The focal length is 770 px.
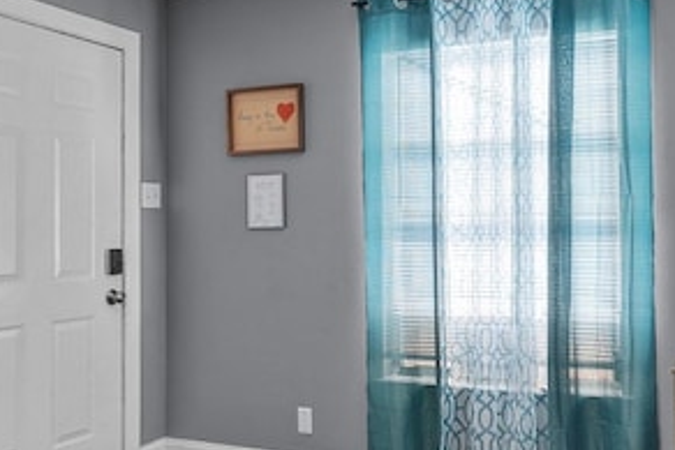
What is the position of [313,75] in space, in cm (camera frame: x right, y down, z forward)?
(-10, -73, 384)

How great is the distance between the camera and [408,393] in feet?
11.3

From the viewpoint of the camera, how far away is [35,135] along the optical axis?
3.59 metres

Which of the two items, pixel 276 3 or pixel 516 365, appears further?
pixel 276 3

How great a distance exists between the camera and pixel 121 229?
4.01 metres

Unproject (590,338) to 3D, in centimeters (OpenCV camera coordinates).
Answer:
(105, 47, 307)

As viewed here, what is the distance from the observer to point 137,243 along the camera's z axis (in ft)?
13.4

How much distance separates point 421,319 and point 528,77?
1163 mm

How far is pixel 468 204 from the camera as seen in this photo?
131 inches

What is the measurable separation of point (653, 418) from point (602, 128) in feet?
3.94

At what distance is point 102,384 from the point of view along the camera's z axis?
392cm

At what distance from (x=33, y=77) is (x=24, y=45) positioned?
138 mm

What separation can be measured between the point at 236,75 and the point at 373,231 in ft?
3.83

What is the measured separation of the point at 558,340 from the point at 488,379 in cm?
38

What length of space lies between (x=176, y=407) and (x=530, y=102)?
2.47 metres

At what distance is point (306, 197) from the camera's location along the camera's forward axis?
3.86m

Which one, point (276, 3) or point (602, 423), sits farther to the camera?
point (276, 3)

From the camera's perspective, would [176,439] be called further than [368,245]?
Yes

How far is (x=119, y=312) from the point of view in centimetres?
400

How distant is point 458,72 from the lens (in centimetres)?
336

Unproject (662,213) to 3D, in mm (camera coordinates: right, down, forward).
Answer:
(1328, -48, 3003)
